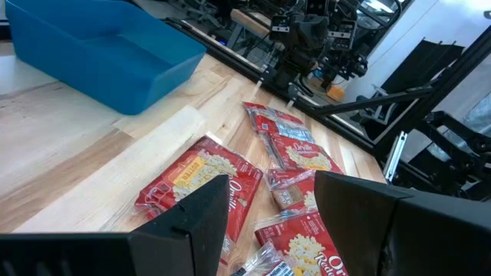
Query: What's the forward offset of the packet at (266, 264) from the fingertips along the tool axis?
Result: The packet at (266, 264): 9.1 cm.
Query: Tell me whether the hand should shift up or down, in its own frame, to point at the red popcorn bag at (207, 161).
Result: Move down.
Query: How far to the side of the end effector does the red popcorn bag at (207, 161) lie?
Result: Should be 6.1 cm left.
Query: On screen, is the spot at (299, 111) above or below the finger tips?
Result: The spot at (299, 111) appears above the finger tips in the picture.
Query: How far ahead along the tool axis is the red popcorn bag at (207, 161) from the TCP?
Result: Still 19.3 cm.
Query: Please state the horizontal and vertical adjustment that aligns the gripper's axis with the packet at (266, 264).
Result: Move the gripper 0.9 cm right and 14.4 cm down.
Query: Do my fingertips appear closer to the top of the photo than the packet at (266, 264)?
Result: Yes.
